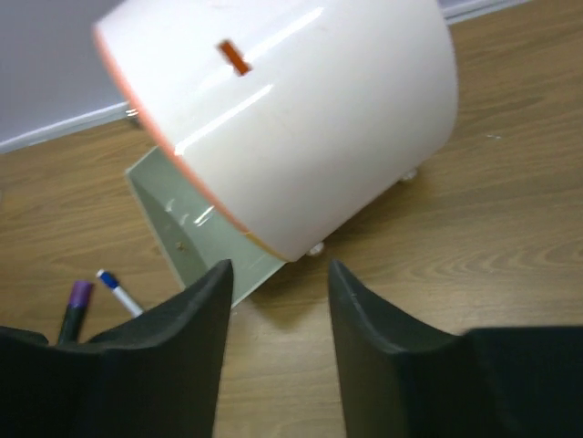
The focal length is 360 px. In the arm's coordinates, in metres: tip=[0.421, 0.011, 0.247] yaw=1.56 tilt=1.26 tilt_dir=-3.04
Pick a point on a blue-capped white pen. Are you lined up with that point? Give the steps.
Blue-capped white pen: at (104, 276)
Going straight down, the gripper lands at: (370, 321)
Error right in the picture: about -0.346 m
Error up in the picture: about 0.073 m
Picture right, in the arm's axes = (cos(yaw), sin(yaw)) = (cos(1.56), sin(1.56)) = (0.011, 1.000)
Picture up, in the arm's axes = (-sin(yaw), cos(yaw)) = (-1.000, 0.011)
Move = error right * picture right + error up * picture up = -0.346 * (0.011, 1.000) + 0.073 * (-1.000, 0.011) = (-0.077, -0.345) m
New position = tip + move = (0.421, 0.011) + (-0.077, -0.345) = (0.344, -0.334) m
Distance to move = sqrt((-0.077)^2 + (-0.345)^2) = 0.353 m
Lined up (within 0.02 m)? 0.353 >= 0.02, so no
